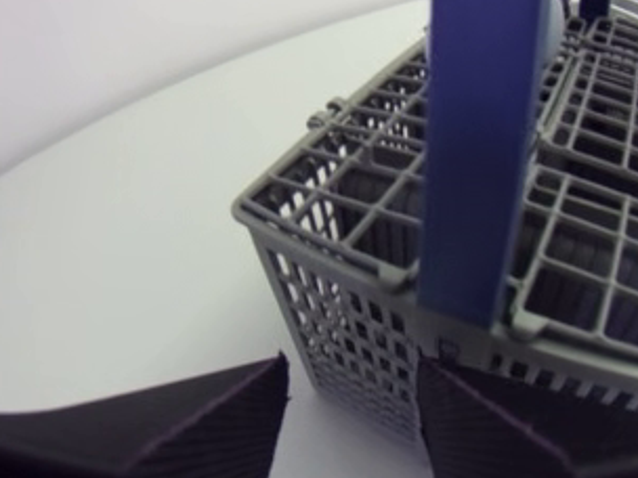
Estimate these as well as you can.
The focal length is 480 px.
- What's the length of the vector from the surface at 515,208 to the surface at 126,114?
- 492 millimeters
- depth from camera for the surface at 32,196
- 404 millimeters
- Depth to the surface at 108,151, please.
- 430 millimeters
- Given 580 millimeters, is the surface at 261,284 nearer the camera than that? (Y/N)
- Y
